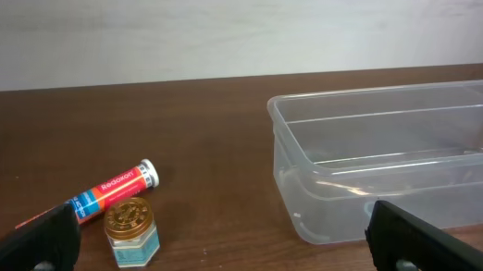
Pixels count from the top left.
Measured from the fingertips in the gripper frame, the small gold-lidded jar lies 8 cm to the left, 12 cm down and 11 cm forward.
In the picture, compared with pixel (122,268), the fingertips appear higher.
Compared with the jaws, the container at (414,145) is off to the right.
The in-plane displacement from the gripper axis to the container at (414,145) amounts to 24 cm to the right and 14 cm down.
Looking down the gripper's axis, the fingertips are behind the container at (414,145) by 26 cm.
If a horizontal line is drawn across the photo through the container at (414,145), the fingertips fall below it.
